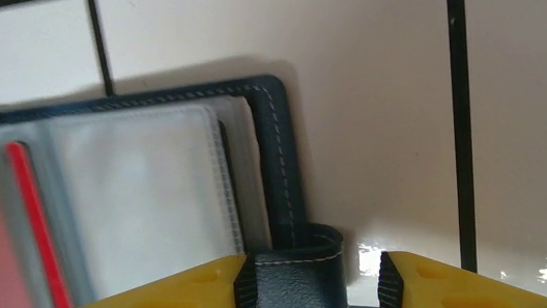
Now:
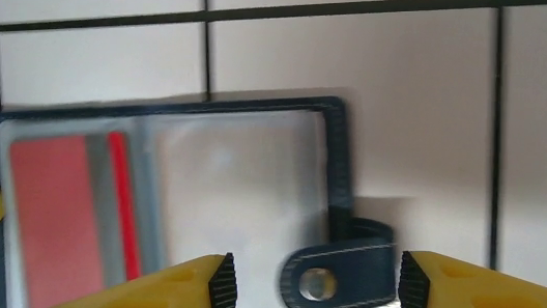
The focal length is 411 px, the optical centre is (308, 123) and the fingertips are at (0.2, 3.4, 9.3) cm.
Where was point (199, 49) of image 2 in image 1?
[88, 29]
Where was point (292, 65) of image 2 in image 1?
[204, 39]
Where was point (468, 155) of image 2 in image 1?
[430, 136]
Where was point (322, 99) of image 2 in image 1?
[254, 79]
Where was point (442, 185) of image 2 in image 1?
[402, 178]
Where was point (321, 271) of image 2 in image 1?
[267, 286]
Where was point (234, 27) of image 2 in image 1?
out of view
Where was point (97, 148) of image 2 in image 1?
out of view
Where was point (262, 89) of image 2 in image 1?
[170, 74]
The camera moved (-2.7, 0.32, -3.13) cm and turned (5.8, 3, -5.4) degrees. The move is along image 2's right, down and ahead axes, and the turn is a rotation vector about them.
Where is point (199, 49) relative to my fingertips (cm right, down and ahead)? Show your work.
In image 1: (88, 29)
Lens distortion: small
Corrected for the turn = (88, 29) rotated by (-5.8, -3, 5.4) degrees = (73, 48)
Disparity in x = 73 - 199 = -126 px
Pixels from centre = 73 - 308 = -235 px
Depth = (focal length · move right - pixels from centre · move ahead) / disparity = (411 · (-2.7) - (-235) · (-3.13)) / (-126) = (-1109.7 - 735.55) / (-126) = -1845.25 / (-126) = 14.6 cm
Right of the camera = (x - centre x) · depth / focal length = (199 - 308) · 14.6 / 411 = -3.9 cm
Down from the camera = (y - centre y) · depth / focal length = (49 - 123) · 14.6 / 411 = -2.6 cm
From the fingertips = (right, down, depth) - fingertips = (-3.9, -2.6, 14.6) - (0.2, 3.4, 9.3) = (-4.1, -6.0, 5.3) cm
If I closed now, would that point be between the fingertips? no
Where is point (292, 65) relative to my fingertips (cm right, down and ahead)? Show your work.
In image 1: (204, 39)
Lens distortion: small
Corrected for the turn = (204, 39) rotated by (-5.8, -3, 5.4) degrees = (189, 70)
Disparity in x = 189 - 292 = -103 px
Pixels from centre = 189 - 308 = -119 px
Depth = (focal length · move right - pixels from centre · move ahead) / disparity = (411 · (-2.7) - (-119) · (-3.13)) / (-103) = (-1109.7 - 372.47) / (-103) = -1482.17 / (-103) = 14.4 cm
Right of the camera = (x - centre x) · depth / focal length = (292 - 308) · 14.4 / 411 = -0.6 cm
Down from the camera = (y - centre y) · depth / focal length = (65 - 123) · 14.4 / 411 = -2.0 cm
From the fingertips = (right, down, depth) - fingertips = (-0.6, -2.0, 14.4) - (0.2, 3.4, 9.3) = (-0.8, -5.4, 5.1) cm
If I closed now, would that point be between the fingertips? no
